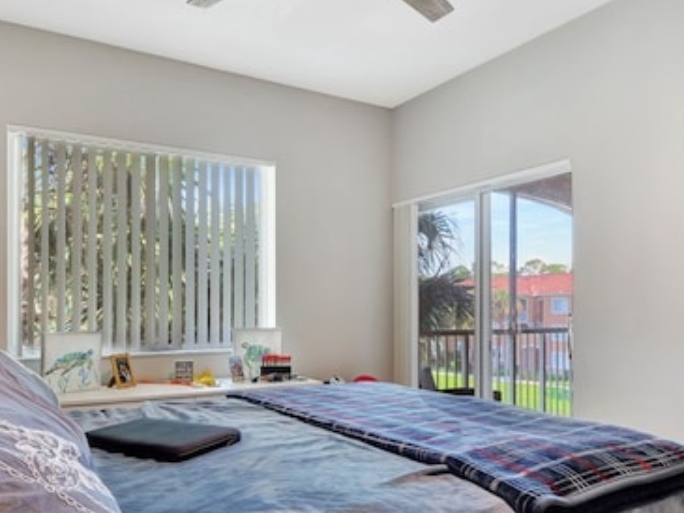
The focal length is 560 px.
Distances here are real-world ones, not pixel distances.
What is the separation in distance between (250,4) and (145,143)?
1.08 m

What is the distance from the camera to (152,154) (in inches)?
141

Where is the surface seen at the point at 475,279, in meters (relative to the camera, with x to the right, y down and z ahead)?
(0.92, 0.18, 3.88)

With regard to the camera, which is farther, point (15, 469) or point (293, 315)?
point (293, 315)

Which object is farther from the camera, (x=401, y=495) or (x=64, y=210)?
(x=64, y=210)

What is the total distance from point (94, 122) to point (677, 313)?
332 centimetres

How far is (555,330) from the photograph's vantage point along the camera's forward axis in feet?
10.9

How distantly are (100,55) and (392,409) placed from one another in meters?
2.80

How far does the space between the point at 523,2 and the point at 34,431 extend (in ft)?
10.0

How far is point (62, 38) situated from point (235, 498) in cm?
317

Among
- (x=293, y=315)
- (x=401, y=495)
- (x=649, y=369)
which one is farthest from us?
(x=293, y=315)

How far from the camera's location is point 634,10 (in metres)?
2.95

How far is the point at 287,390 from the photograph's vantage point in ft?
8.24

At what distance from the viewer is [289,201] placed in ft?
13.3

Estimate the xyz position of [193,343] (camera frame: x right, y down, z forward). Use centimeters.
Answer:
(-98, 59, 362)

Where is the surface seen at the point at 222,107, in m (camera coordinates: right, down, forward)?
(-0.81, -0.98, 3.83)

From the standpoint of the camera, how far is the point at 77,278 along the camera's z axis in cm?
327

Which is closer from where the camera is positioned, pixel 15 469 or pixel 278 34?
pixel 15 469

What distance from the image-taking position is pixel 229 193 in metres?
3.88

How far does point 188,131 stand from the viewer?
3693mm

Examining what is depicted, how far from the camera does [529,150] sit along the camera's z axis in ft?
11.3

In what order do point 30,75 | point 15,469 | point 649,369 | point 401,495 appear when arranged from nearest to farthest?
point 15,469 → point 401,495 → point 649,369 → point 30,75

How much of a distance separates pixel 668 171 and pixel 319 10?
1.94 m
